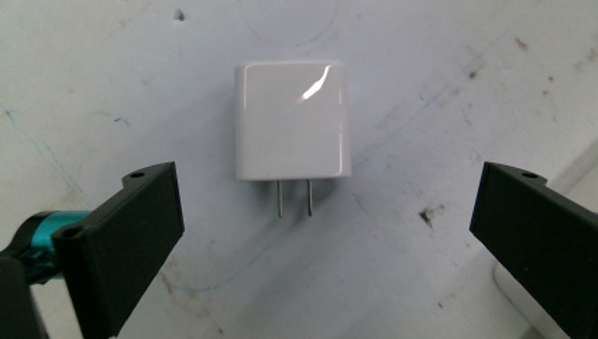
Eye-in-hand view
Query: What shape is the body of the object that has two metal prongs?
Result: Its body is roughly a cube with slightly rounded edges.
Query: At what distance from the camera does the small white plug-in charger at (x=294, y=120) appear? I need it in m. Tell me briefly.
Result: I'd estimate 0.117 meters.
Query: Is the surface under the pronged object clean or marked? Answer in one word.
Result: Marked
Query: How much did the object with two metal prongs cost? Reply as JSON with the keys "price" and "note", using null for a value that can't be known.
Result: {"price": null, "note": "The photo can't show what it cost."}
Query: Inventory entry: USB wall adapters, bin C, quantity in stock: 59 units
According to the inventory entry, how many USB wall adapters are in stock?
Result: 59 units
